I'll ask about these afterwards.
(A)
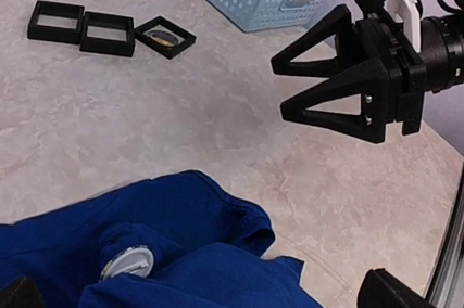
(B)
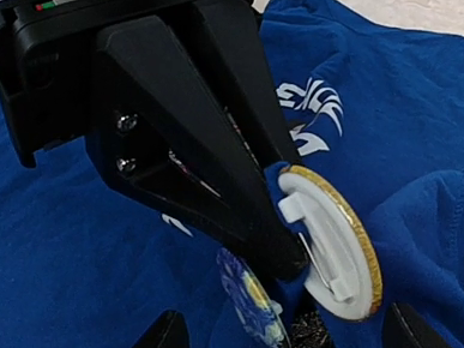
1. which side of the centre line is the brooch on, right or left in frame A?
left
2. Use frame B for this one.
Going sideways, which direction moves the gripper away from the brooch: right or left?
left
